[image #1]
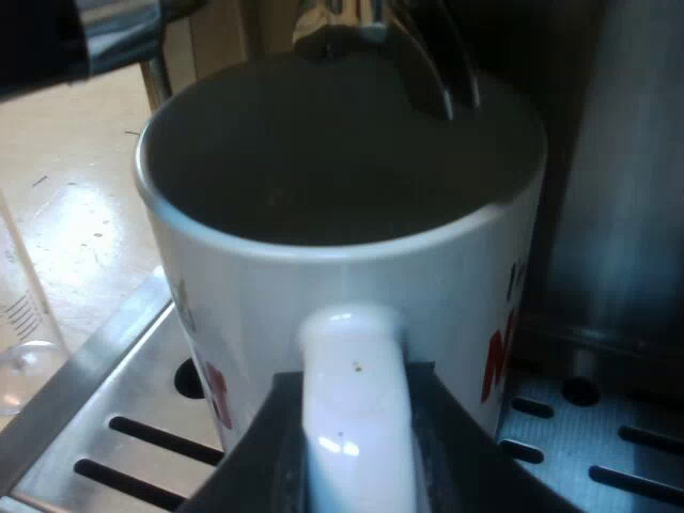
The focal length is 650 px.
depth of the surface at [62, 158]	41.8 centimetres
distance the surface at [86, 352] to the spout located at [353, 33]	15.4 centimetres
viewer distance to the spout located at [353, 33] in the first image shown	12.2 centimetres
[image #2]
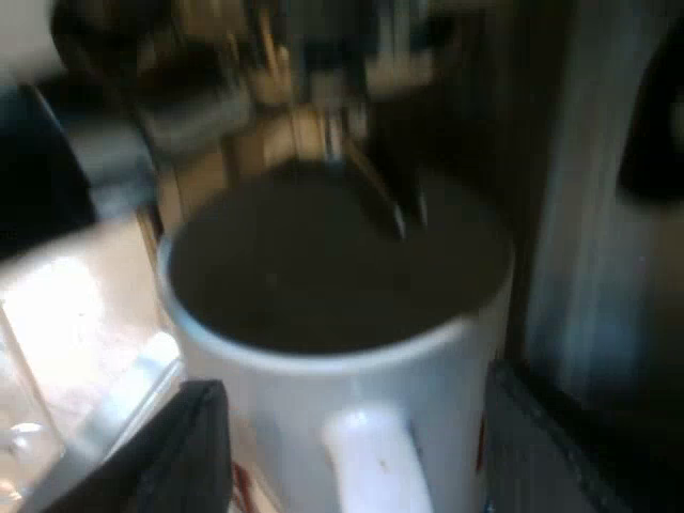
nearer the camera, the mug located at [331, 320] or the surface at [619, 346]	The mug located at [331, 320]
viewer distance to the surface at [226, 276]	13.6 centimetres
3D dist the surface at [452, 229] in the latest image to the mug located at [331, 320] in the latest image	3.6 centimetres
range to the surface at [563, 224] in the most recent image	18.0 centimetres
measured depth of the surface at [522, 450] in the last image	10.2 centimetres
